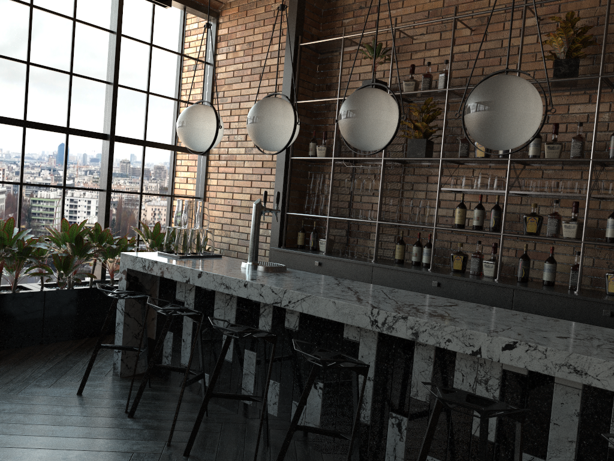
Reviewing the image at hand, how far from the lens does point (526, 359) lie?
6.62 feet

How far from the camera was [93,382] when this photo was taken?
3.71 metres

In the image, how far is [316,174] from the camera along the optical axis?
5.42m

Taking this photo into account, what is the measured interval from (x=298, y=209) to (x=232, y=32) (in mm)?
2175

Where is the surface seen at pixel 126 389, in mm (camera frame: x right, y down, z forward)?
(-1232, 1085, 3637)

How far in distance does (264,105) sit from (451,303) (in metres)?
1.60

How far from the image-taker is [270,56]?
18.5 ft

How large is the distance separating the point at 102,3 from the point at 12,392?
372 cm

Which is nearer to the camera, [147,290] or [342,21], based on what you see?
[147,290]

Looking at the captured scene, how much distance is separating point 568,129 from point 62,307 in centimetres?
440

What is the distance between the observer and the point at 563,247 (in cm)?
412

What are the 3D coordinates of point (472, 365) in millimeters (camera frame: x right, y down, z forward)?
(735, 602, 2367)

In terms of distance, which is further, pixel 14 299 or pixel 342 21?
pixel 342 21

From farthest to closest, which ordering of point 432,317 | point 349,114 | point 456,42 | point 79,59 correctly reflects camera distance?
point 79,59, point 456,42, point 349,114, point 432,317

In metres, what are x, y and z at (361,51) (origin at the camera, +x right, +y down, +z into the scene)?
(0.51, -1.69, 5.03)

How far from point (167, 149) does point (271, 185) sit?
129 cm

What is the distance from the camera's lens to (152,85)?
5.70 meters

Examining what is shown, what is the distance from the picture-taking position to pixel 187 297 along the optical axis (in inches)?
145

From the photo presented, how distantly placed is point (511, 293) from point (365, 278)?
1278 mm

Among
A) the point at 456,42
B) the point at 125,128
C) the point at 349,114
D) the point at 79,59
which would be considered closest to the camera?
the point at 349,114

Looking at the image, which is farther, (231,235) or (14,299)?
(231,235)

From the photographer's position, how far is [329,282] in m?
3.21

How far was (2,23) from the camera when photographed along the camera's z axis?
4550mm
